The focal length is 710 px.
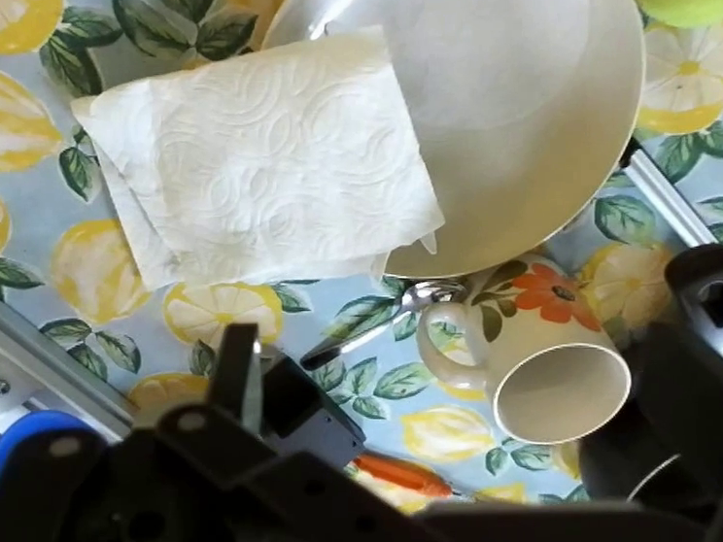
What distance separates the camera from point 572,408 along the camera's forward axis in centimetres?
45.8

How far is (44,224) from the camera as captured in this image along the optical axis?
1.421 feet

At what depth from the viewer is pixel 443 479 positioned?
61.7 cm

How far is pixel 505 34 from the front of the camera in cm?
40.4

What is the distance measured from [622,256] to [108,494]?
1.491 ft

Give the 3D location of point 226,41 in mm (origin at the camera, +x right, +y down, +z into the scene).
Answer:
(-74, -126, 386)

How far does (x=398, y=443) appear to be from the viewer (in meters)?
0.586

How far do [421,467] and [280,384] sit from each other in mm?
162

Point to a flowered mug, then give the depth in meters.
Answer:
(538, 333), 0.420 meters

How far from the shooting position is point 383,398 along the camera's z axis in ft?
1.824

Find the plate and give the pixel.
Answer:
(522, 100)

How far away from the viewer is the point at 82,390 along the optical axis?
48.0 centimetres

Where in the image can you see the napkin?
(279,168)

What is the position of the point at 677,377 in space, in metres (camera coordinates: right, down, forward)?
(0.064, 0.021, 0.148)

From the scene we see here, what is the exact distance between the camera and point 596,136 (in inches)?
16.92

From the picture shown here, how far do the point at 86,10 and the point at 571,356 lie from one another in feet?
1.153

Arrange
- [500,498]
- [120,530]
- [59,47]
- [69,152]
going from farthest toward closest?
1. [500,498]
2. [69,152]
3. [59,47]
4. [120,530]

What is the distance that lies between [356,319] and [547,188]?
157 mm

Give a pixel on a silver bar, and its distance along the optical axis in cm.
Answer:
[678, 198], 47.5 cm

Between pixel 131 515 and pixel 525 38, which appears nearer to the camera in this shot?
pixel 131 515

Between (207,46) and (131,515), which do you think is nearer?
(131,515)
